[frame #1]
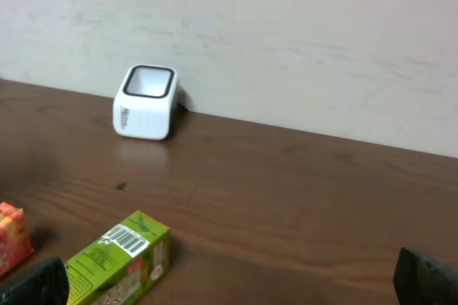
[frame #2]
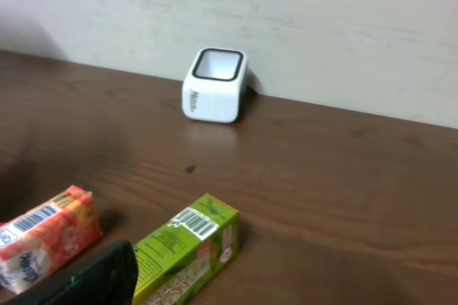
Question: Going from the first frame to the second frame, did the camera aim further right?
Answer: No

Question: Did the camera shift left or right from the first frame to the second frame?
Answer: Left

